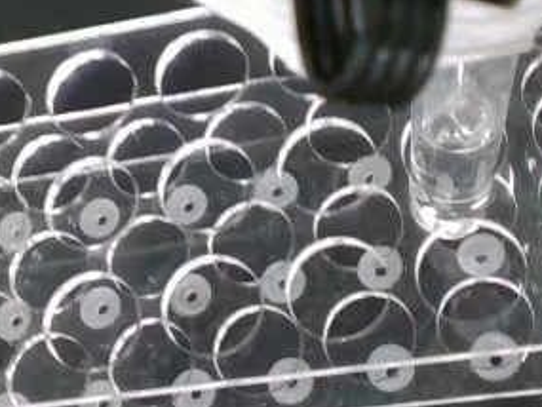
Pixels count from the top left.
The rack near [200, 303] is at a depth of 28.5 cm.
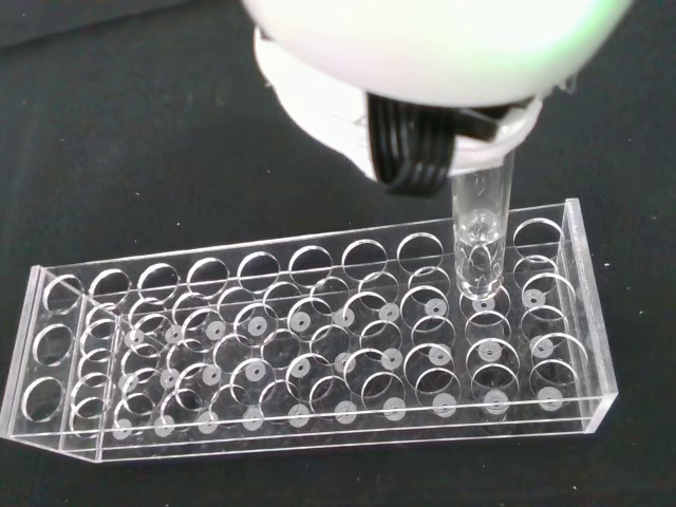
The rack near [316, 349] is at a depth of 33.1 cm.
